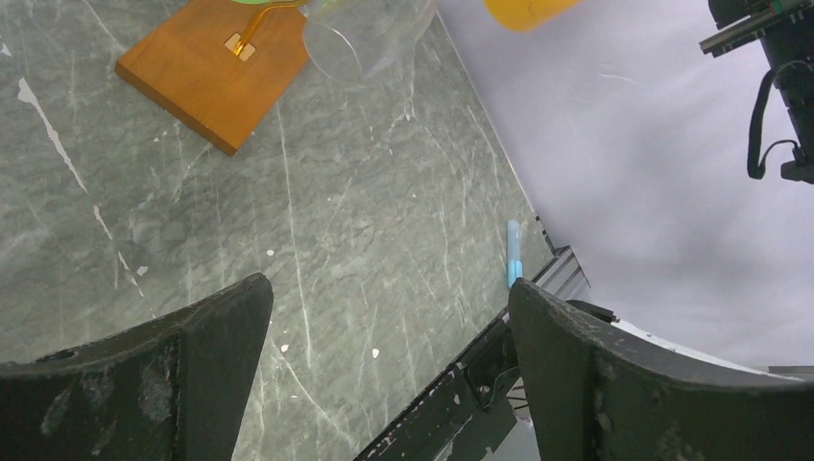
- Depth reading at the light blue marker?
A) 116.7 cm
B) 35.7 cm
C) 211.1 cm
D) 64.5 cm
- D) 64.5 cm
